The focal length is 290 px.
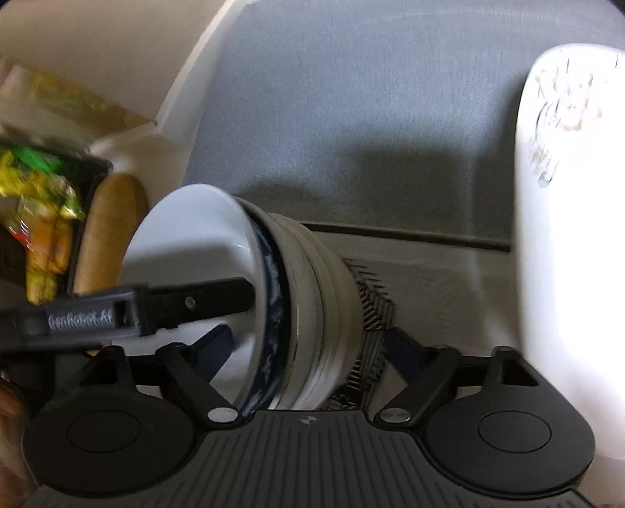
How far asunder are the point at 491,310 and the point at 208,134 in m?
0.309

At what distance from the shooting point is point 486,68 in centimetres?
16.6

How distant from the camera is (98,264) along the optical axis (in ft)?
1.146

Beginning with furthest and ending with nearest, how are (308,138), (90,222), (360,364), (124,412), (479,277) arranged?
(90,222)
(308,138)
(360,364)
(479,277)
(124,412)

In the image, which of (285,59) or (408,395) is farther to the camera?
(285,59)

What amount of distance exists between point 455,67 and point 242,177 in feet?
0.728

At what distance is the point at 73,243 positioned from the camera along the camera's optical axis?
1.278 ft

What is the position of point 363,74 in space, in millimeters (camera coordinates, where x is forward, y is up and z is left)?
(221, 174, -53)

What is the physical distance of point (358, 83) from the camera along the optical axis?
0.729 ft

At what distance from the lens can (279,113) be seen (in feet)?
0.833

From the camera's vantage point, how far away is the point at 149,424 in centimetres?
5.0

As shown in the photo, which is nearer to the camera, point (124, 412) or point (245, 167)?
point (124, 412)

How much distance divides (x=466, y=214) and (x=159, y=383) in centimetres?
18.9

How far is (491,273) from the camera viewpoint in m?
0.154

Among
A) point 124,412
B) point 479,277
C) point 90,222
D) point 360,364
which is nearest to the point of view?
point 124,412

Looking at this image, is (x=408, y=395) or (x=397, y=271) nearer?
(x=408, y=395)

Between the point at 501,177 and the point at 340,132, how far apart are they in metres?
0.134

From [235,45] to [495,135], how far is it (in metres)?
0.304

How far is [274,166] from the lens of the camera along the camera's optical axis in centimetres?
25.3

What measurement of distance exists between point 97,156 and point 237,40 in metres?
0.313

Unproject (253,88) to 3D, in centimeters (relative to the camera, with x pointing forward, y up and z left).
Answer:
(26.9, 19.0, 5.5)

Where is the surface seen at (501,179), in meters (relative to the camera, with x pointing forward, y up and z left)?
(0.157, 0.058, -0.130)

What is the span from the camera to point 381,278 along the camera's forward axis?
195 millimetres
